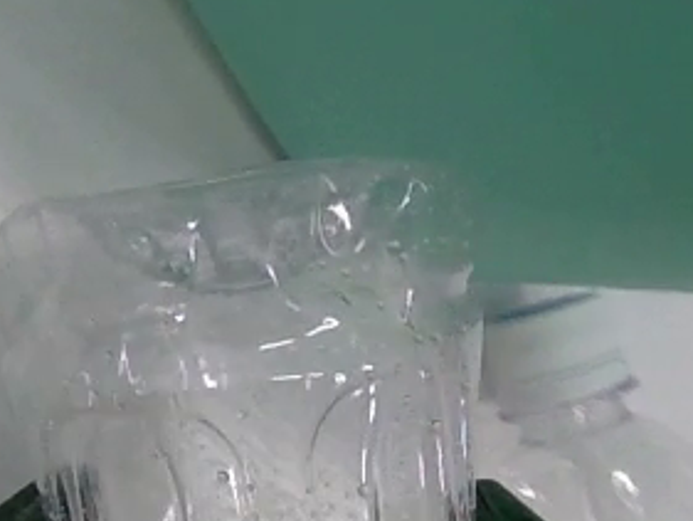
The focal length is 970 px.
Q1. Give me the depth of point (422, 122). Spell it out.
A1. Six inches.

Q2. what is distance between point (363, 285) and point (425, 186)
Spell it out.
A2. One inch.

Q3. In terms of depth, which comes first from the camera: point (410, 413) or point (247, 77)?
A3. Point (410, 413).

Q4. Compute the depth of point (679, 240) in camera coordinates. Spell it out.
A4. Five inches.

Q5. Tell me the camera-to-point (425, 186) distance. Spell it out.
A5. Seven inches.

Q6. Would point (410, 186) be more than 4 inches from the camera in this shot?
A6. Yes.

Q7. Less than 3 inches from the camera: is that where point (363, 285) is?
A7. No.

